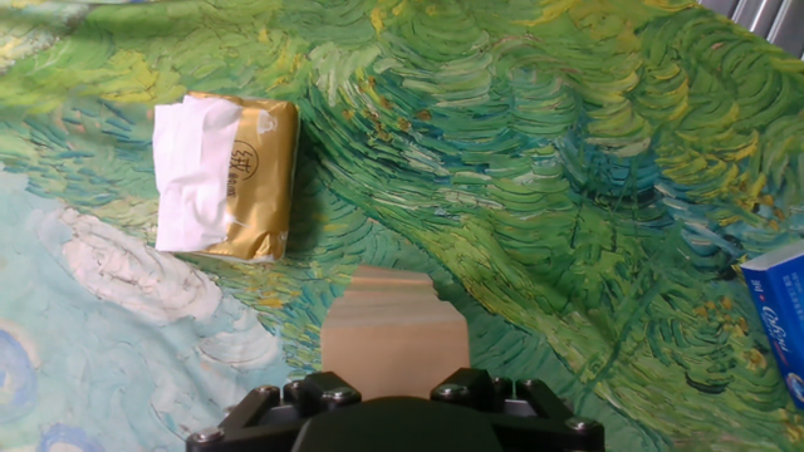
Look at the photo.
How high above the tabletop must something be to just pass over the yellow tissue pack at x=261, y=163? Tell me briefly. It reaches 2.3in.
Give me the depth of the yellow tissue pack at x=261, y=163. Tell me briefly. The camera is 18.3in from the yellow tissue pack at x=261, y=163.
